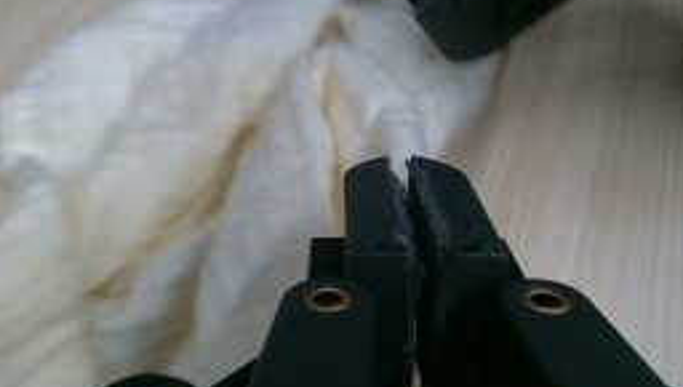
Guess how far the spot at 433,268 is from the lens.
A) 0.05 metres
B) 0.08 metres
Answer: B) 0.08 metres
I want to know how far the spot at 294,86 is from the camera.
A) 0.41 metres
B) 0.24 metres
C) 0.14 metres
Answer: C) 0.14 metres
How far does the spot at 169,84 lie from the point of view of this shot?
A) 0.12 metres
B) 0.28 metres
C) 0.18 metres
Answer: C) 0.18 metres
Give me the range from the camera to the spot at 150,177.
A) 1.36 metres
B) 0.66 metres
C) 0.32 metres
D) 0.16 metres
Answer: D) 0.16 metres
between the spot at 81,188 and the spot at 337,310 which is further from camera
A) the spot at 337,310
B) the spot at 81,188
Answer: B) the spot at 81,188
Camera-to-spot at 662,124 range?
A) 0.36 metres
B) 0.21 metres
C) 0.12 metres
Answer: B) 0.21 metres
